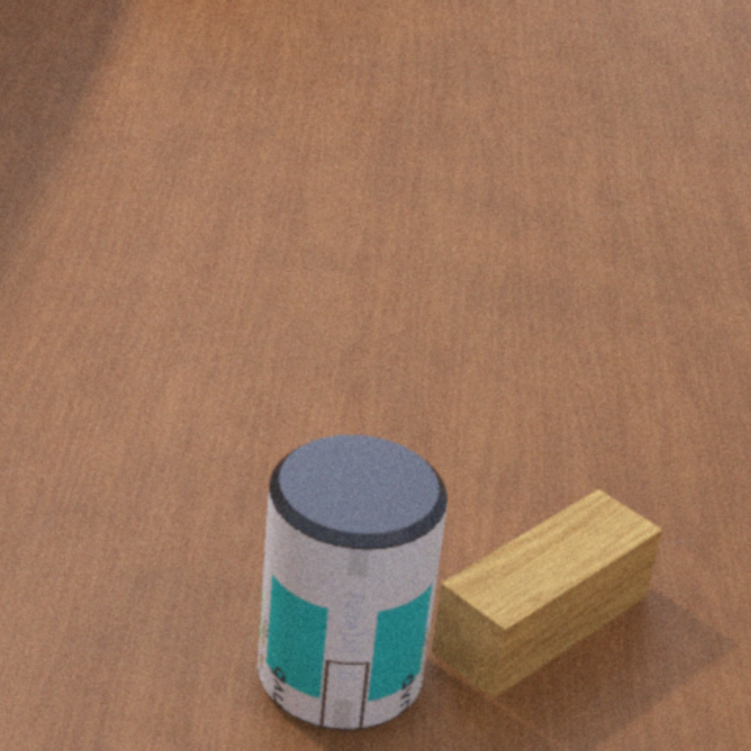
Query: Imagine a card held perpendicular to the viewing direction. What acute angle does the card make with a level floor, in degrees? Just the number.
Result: 56
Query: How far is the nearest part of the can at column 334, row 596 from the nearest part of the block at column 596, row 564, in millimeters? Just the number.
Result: 9
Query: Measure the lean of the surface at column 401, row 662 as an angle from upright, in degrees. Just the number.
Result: 0
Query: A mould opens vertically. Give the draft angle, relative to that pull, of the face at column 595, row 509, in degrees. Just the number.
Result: 90
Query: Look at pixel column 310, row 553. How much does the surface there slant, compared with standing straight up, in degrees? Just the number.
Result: 0
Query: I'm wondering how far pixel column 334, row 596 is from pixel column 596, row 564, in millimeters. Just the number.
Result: 148
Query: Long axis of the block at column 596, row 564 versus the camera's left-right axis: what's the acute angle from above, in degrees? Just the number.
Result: 44
